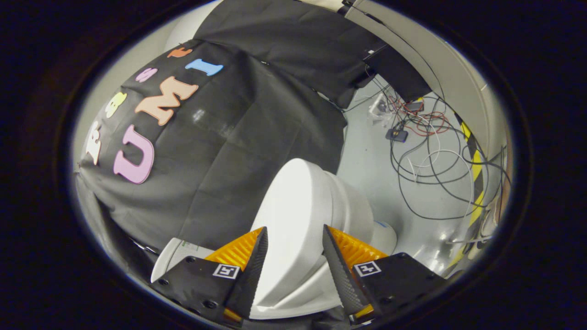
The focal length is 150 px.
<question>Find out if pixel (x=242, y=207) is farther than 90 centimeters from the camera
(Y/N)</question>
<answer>N</answer>
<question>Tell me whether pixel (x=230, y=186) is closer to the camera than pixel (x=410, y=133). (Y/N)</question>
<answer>N</answer>
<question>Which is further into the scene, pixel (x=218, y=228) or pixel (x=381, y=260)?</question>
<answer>Pixel (x=218, y=228)</answer>
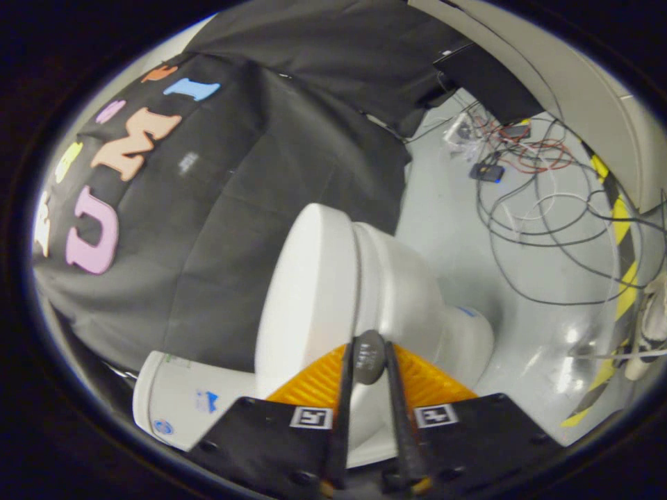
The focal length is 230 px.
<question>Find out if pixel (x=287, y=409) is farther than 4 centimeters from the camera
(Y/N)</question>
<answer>Y</answer>
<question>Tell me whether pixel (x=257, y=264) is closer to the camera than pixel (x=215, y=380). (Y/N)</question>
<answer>N</answer>
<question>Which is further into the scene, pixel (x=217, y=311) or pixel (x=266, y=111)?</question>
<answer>Pixel (x=266, y=111)</answer>
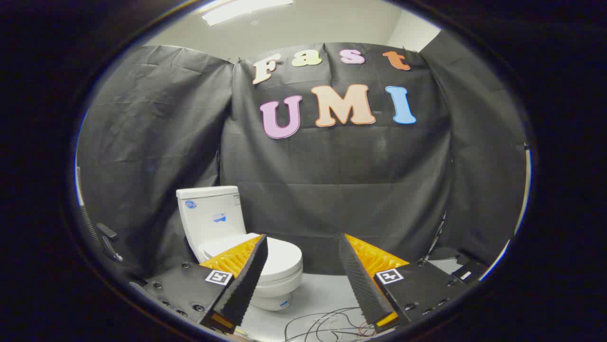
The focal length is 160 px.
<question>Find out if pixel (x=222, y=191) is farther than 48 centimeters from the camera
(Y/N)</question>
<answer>Y</answer>
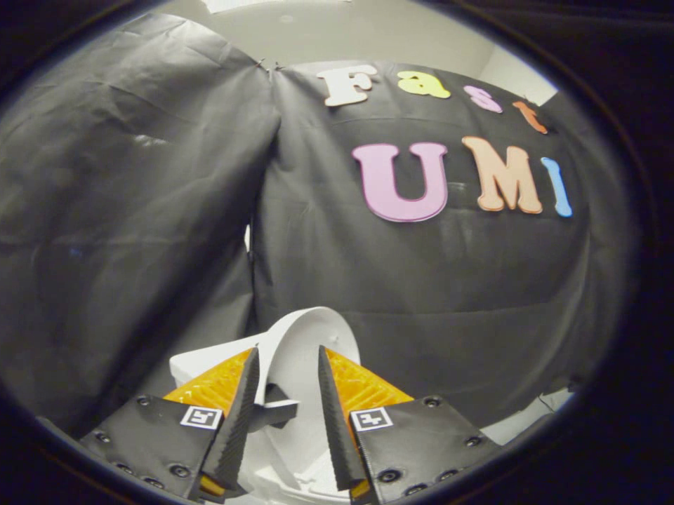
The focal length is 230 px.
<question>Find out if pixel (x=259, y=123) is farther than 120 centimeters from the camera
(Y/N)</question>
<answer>N</answer>
